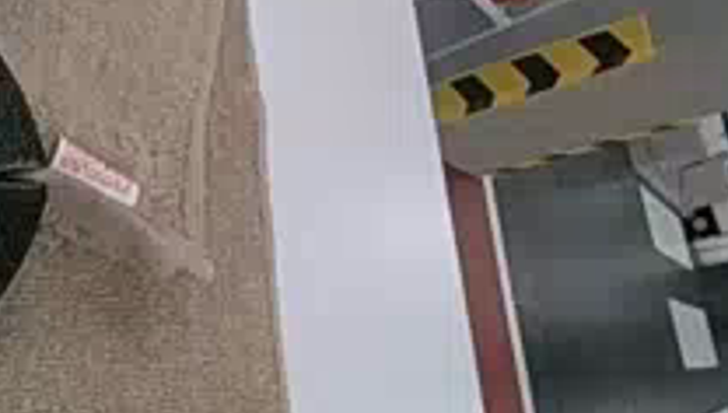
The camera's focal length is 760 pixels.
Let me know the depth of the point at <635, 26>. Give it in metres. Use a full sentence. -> The point at <635, 26> lies at roughly 2.028 metres from the camera.
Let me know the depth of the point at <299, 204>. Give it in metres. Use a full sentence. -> The point at <299, 204> lies at roughly 0.362 metres from the camera.
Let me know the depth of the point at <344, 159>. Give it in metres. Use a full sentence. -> The point at <344, 159> lies at roughly 0.409 metres from the camera.
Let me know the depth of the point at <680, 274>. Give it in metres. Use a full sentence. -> The point at <680, 274> lies at roughly 7.400 metres from the camera.
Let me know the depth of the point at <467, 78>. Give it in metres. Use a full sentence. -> The point at <467, 78> lies at roughly 2.248 metres from the camera.
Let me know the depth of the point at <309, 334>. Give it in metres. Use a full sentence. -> The point at <309, 334> lies at roughly 0.346 metres from the camera.
